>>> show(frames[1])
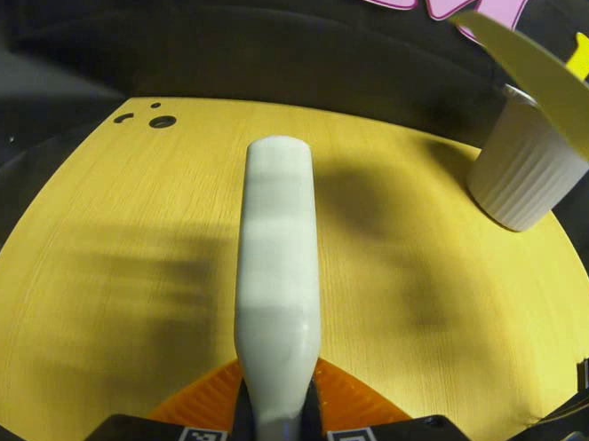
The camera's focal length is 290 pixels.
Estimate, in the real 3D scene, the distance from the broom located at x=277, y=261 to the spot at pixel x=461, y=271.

331 millimeters

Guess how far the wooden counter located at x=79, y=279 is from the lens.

239 millimeters

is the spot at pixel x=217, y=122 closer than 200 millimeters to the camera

no

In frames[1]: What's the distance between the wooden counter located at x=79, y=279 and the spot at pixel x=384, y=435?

318 millimeters

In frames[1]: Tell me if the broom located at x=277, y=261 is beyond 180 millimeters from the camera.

no

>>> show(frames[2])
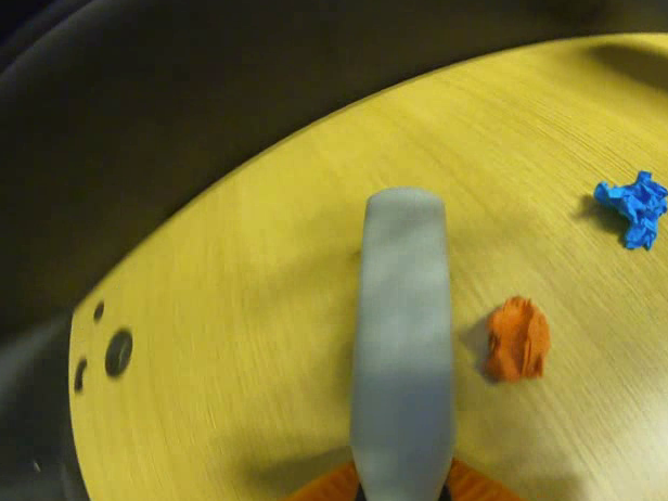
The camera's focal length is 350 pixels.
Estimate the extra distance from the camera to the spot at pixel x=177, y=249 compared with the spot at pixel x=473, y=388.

159 millimeters

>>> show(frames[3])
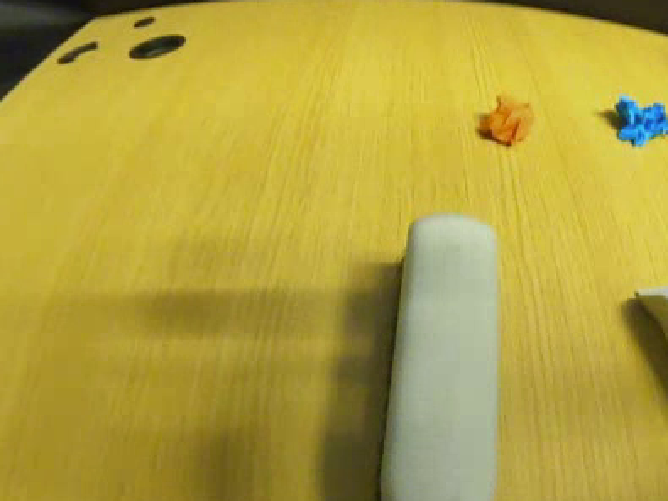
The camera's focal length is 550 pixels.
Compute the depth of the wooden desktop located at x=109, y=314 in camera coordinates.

238 millimeters

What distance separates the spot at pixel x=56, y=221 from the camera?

287 millimeters

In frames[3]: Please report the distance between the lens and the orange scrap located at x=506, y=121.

317 millimeters

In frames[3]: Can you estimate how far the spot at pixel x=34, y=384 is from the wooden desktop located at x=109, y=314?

52 millimeters

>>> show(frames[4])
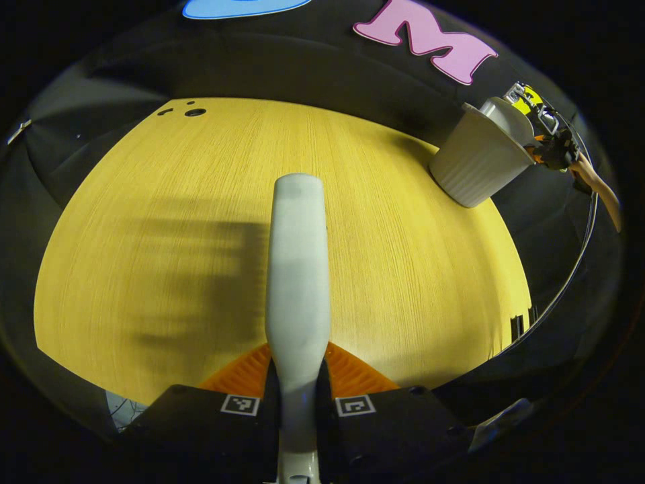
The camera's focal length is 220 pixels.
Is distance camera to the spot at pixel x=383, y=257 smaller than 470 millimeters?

yes

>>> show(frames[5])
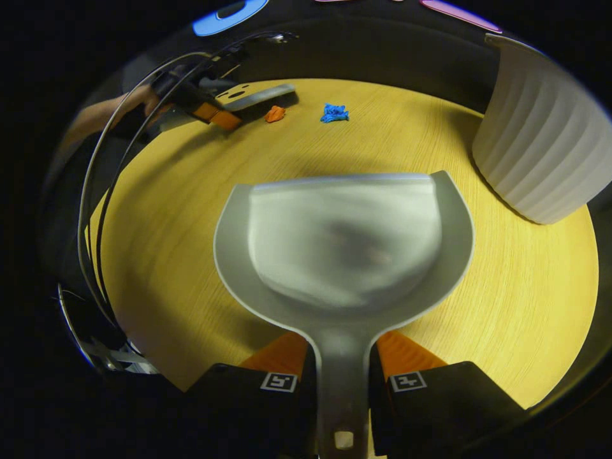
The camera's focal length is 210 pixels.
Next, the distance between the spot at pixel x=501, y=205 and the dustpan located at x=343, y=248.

205 millimeters

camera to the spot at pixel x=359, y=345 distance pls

93 millimeters

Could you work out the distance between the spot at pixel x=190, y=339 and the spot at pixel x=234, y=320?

70 millimeters

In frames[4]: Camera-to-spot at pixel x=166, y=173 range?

249 millimeters

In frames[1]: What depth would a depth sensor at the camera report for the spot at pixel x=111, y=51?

390 millimeters

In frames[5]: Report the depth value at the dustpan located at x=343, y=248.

162 millimeters

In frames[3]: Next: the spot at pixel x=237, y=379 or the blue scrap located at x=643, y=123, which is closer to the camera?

the spot at pixel x=237, y=379

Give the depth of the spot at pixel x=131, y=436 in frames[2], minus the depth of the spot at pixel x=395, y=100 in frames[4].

-249 millimeters

